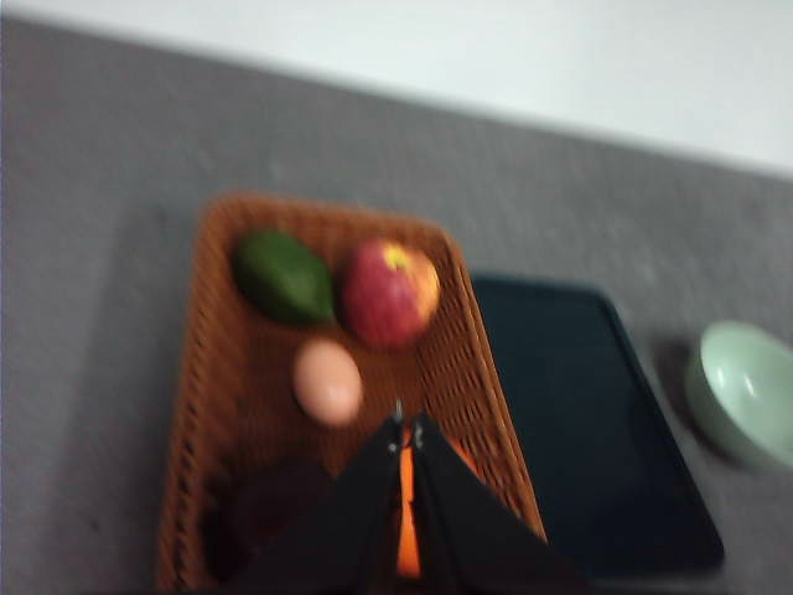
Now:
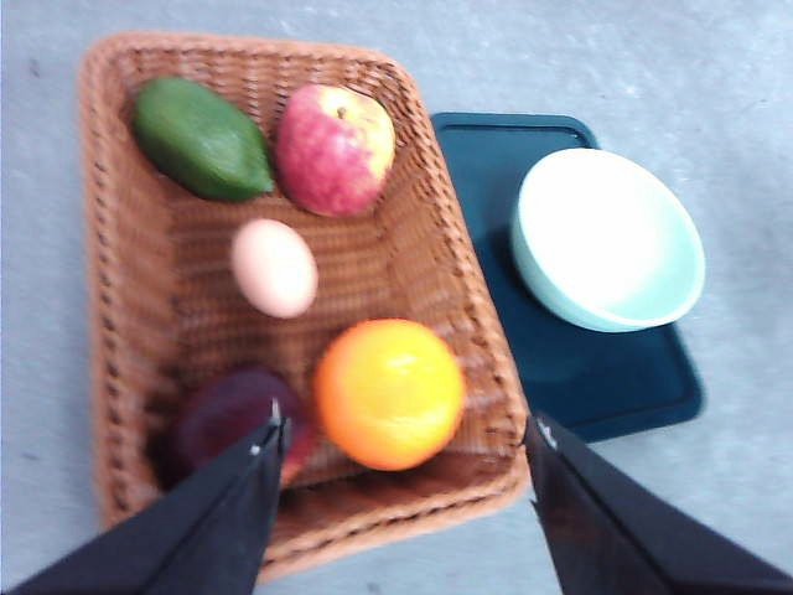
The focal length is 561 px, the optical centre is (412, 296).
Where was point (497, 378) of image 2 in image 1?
[517, 501]
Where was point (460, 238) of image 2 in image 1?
[488, 371]
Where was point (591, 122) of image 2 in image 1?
[612, 294]
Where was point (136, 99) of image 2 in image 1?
[240, 243]
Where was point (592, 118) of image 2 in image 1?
[613, 291]
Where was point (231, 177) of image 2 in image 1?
[303, 306]
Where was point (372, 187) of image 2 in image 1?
[416, 325]
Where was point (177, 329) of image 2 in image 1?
[238, 427]
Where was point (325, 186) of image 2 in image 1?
[378, 321]
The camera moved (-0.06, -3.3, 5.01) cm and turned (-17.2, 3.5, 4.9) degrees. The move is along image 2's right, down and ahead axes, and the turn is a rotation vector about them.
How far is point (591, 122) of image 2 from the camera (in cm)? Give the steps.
In image 1: (612, 294)
Lens distortion: small
Corrected for the turn = (612, 294) rotated by (17.2, -3.5, -4.9) degrees = (575, 105)
Parallax in y = 105 − 122 = -17 px
Pixels from centre = 105 − 296 = -191 px
Depth = (focal length × move down − pixels from centre × move ahead) / parallax = (561 × (-3.3) − (-191) × 5.01) / (-17) = (-1851.3 − (-956.91)) / (-17) = -894.39 / (-17) = 52.6 cm
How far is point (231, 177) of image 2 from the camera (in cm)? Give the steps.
In image 1: (303, 306)
Lens distortion: small
Corrected for the turn = (303, 306) rotated by (17.2, -3.5, -4.9) degrees = (256, 144)
Parallax in y = 144 − 177 = -33 px
Pixels from centre = 144 − 296 = -152 px
Depth = (focal length × move down − pixels from centre × move ahead) / parallax = (561 × (-3.3) − (-152) × 5.01) / (-33) = (-1851.3 − (-761.52)) / (-33) = -1089.78 / (-33) = 33.0 cm
